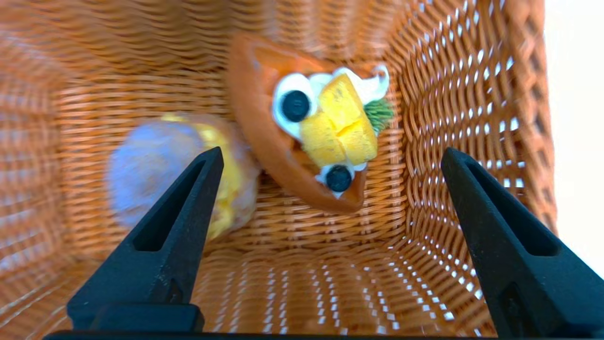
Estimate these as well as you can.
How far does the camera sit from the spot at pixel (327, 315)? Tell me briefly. It's roughly 145 mm from the lens.
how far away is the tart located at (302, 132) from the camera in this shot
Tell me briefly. The camera is 142 mm from the tart located at (302, 132).
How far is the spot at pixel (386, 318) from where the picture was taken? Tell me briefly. 140 mm.
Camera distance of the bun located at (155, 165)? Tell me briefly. The bun located at (155, 165) sits about 141 mm away.
